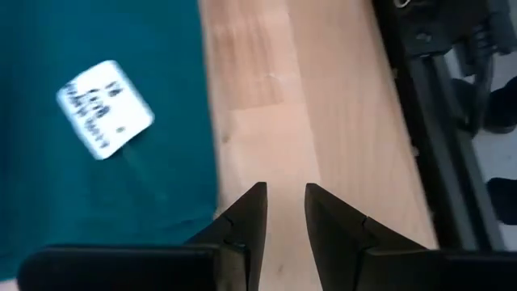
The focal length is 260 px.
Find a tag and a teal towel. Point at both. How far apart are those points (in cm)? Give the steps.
Tag: pixel (108, 112), depth ≈ 14.4 cm
Teal towel: pixel (133, 198), depth ≈ 13.4 cm
Offset in the image plane ≈ 4.9 cm
Depth offset = 14.4 − 13.4 = 1.0 cm
Total distance = √(offset in the image plane² + depth offset²) = √(4.9² + 1.0²) = 5.0 cm
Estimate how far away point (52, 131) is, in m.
0.143
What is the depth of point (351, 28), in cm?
15.2
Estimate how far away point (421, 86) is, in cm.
14.2
